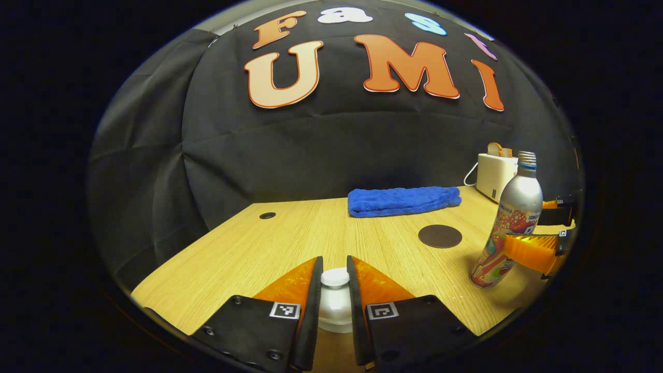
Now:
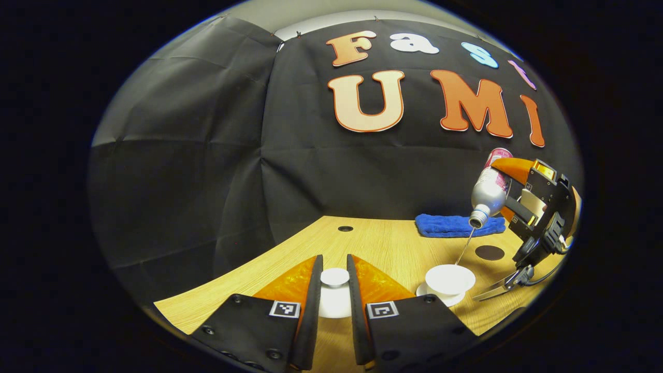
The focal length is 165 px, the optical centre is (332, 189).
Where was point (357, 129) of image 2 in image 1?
[271, 105]
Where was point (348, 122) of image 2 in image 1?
[262, 100]
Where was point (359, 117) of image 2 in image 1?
[273, 93]
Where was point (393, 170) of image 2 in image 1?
[313, 144]
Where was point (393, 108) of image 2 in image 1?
[307, 76]
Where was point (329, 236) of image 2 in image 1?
[248, 226]
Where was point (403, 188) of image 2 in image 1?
[327, 163]
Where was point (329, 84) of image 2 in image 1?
[245, 66]
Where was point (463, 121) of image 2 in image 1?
[392, 81]
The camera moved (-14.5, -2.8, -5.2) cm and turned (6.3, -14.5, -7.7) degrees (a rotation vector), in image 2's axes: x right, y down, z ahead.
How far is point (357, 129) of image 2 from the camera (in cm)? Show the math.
Match in image 1: (271, 105)
Lens distortion: too large to triangulate
Depth by eye ≈ 61.8 cm
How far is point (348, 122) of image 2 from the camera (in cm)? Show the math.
Match in image 1: (262, 100)
Lens distortion: too large to triangulate
Depth by eye ≈ 61.8 cm
